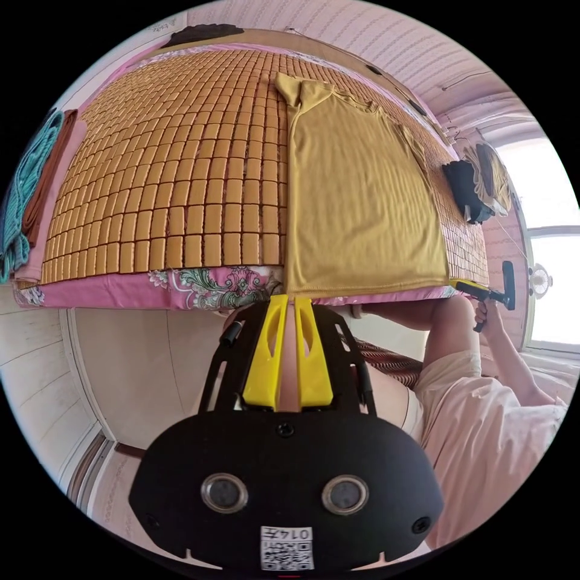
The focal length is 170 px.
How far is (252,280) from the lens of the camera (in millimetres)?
169

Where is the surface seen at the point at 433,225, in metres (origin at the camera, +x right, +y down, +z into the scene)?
(0.317, -0.158, 0.285)

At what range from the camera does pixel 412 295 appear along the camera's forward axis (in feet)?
0.833

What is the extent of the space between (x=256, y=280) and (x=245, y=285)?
12mm

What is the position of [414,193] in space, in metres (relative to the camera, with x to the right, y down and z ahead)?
(0.252, -0.211, 0.259)

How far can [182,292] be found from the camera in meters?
0.153

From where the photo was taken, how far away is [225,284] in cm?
16.2

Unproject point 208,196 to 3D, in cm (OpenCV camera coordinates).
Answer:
(-9.9, -11.5, 16.5)

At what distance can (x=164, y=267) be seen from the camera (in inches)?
5.47

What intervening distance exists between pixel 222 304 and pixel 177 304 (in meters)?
0.049

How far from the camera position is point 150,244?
14.0cm

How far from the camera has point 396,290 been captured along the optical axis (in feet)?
0.769

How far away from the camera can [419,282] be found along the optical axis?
0.844ft

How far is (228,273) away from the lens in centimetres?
16.1

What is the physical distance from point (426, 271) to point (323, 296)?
0.241m
